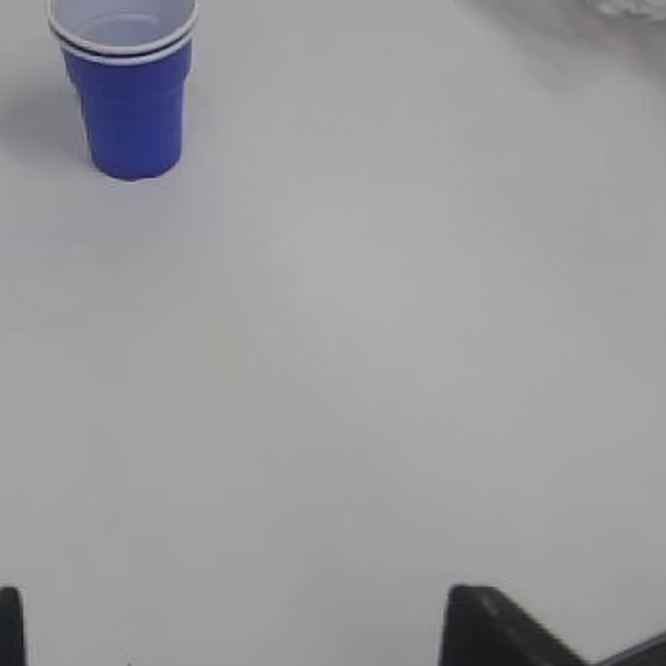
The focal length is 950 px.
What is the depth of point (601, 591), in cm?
37.7
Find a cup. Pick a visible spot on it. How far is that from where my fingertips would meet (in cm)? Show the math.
Where the fingertips would meet: at (230, 656), depth ≈ 12.0 cm
Cup: at (121, 26), depth ≈ 47.9 cm
Ahead = object depth − fingertip depth = 47.9 − 12.0 = 35.9 cm
Right of the fingertips ≈ -4.8 cm
Down from the fingertips ≈ -22.2 cm
Straight-line distance = √(ahead² + right² + down²) = √(35.9² + (-4.8)² + (-22.2)²) = 42.5 cm
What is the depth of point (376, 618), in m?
0.369
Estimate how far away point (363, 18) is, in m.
0.592
